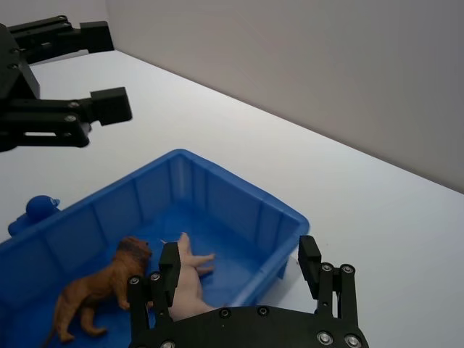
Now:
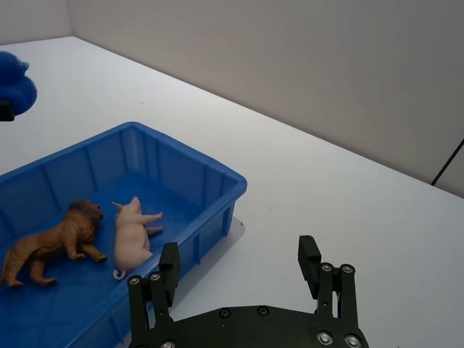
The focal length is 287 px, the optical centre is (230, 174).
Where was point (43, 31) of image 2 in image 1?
hidden
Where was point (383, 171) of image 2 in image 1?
[457, 198]
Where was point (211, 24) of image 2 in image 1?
[256, 35]
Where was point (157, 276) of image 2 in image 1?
on the gripper
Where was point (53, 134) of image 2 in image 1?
[98, 156]
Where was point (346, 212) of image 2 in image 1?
[417, 250]
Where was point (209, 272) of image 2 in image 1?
hidden
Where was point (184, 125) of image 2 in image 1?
[228, 144]
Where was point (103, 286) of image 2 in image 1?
hidden
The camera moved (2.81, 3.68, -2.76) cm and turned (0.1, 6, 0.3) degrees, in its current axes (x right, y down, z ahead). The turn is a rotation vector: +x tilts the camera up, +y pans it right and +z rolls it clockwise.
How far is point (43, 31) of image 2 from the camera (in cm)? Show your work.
In image 1: hidden, so can't triangulate
Depth ≈ 73.9 cm
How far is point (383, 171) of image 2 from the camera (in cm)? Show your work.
In image 1: (457, 198)
Lens distortion: small
Corrected for the turn = (457, 198) rotated by (-0.1, -6, -0.3) degrees = (412, 196)
Disparity in x = 412 - 383 = 29 px
Pixels from centre = 412 - 230 = 182 px
Depth = (focal length * move right - pixels from centre * move ahead) / disparity = (287 * 2.81 - 182 * (-2.76)) / 29 = (806.47 - (-502.32)) / 29 = 1308.79 / 29 = 45.1 cm
